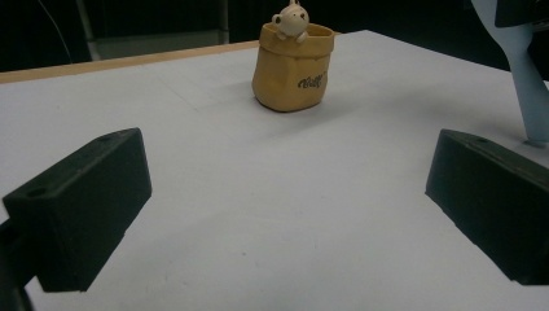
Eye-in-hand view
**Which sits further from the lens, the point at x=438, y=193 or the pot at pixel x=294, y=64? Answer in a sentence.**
Measured from the camera, the farther of the pot at pixel x=294, y=64 and the point at x=438, y=193 is the pot at pixel x=294, y=64.

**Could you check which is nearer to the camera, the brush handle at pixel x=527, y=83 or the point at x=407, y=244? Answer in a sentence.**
Of the brush handle at pixel x=527, y=83 and the point at x=407, y=244, the lower depth value goes to the point at x=407, y=244.

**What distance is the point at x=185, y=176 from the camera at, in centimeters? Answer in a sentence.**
The camera is separated from the point at x=185, y=176 by 20.7 centimeters.

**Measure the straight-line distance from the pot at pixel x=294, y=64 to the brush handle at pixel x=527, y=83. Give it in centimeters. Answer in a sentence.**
A string stretched from the pot at pixel x=294, y=64 to the brush handle at pixel x=527, y=83 would measure 21.2 centimeters.

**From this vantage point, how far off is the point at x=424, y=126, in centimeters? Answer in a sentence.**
From the viewpoint of this photo, the point at x=424, y=126 is 30.6 centimeters away.

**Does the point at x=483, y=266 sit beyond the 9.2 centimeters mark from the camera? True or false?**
True.

